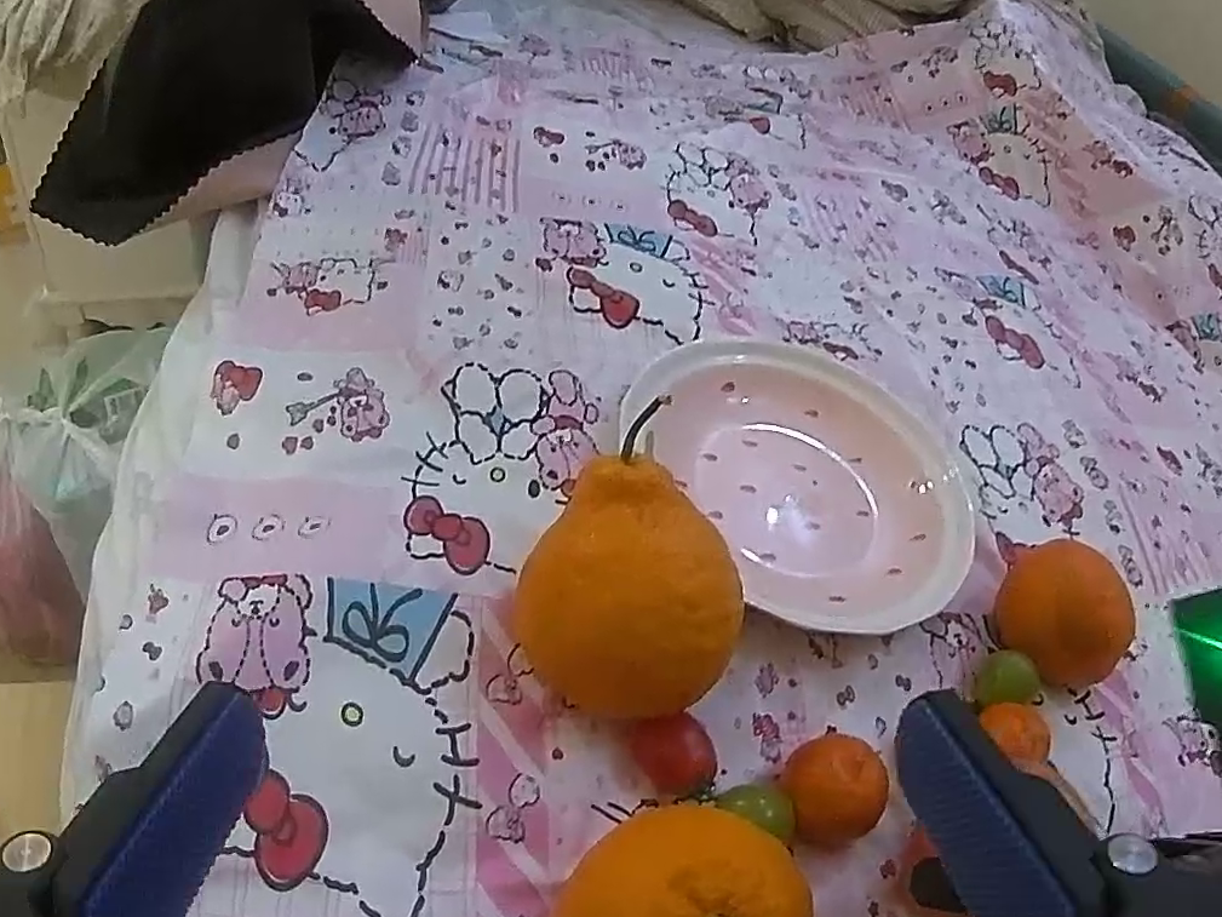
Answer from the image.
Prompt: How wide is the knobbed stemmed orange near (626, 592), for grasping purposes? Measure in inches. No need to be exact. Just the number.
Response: 3

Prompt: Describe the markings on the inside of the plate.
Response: Small reddish seed-like specks on pink

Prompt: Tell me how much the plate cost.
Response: Can't tell from the photo

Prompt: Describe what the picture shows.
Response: A gripper's two blue-padded jaws reach over a pink and white cartoon-print cloth holding a shallow plate, several orange fruits, and small red and green round items.

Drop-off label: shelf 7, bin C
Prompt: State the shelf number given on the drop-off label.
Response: Shelf 7

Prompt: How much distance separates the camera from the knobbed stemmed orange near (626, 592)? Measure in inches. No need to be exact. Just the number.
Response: 10

